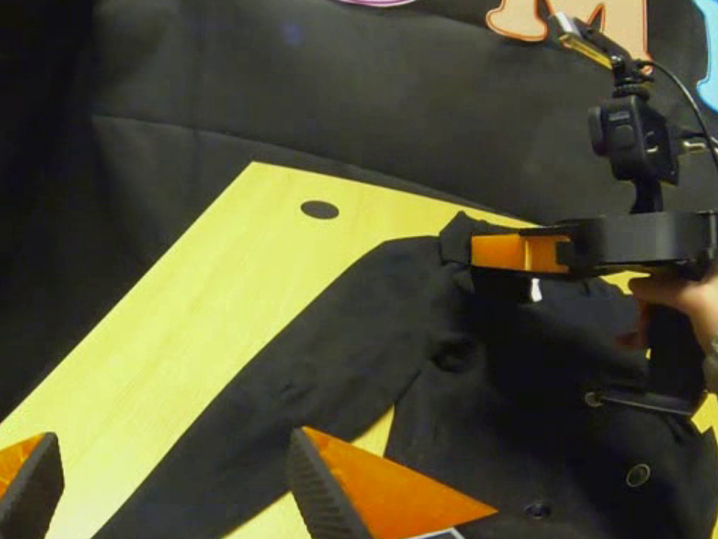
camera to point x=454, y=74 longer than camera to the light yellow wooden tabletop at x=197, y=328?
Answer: Yes.
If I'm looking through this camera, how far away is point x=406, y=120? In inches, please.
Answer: 31.6 in.
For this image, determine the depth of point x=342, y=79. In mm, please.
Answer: 772 mm.
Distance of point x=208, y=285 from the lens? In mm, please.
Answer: 387 mm.
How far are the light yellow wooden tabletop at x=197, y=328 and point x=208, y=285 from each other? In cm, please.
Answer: 6.3 cm.
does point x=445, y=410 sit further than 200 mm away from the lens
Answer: Yes.
